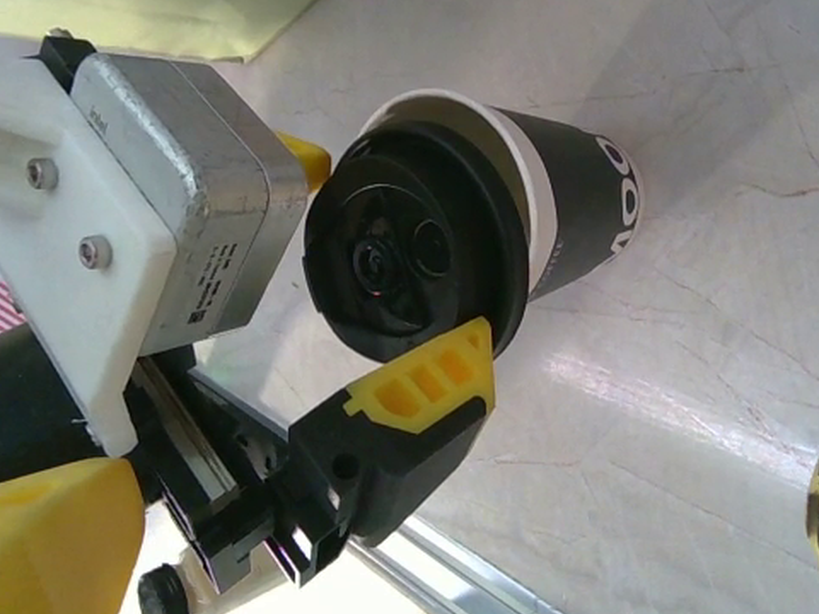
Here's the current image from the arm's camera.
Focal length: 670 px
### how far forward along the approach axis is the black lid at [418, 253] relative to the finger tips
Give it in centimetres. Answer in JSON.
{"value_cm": 11.8}

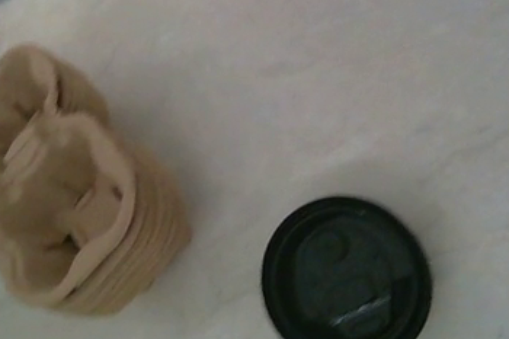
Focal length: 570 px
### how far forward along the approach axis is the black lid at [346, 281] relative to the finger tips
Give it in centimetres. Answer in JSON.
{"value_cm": 17.6}

